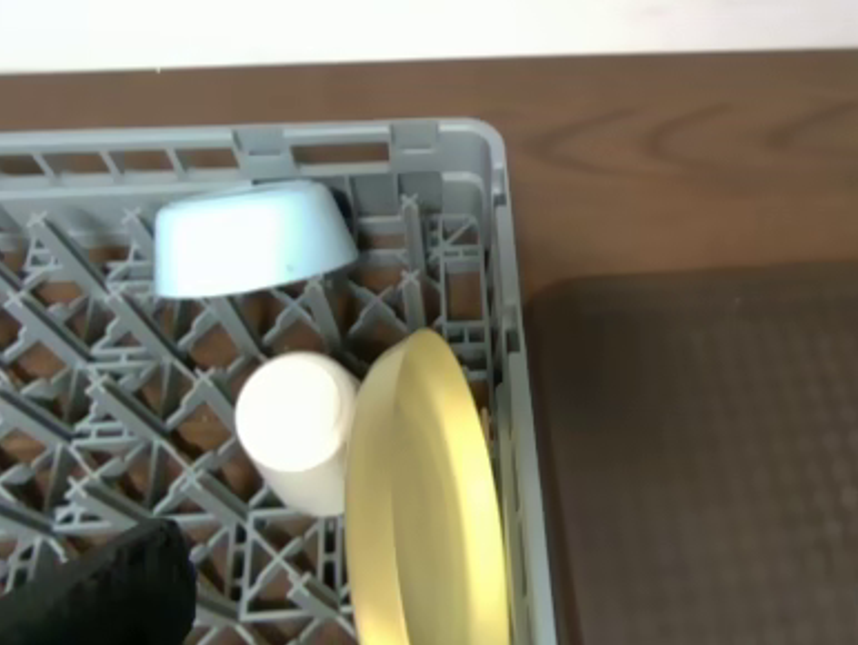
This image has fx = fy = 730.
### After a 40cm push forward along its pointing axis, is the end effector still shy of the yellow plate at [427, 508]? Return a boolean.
False

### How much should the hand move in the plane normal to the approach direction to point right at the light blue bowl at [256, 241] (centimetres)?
14.2cm left and 6.7cm down

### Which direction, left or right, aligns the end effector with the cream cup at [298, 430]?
Left

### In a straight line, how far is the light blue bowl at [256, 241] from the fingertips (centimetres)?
33.4cm

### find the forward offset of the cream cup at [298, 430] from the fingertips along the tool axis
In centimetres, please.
20.4cm

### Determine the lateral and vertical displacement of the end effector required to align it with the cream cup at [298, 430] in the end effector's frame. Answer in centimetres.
10.2cm left and 12.5cm down

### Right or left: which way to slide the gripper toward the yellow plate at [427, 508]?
Left

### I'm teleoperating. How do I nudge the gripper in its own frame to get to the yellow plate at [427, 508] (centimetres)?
4.0cm left, 14.3cm down and 17.2cm forward

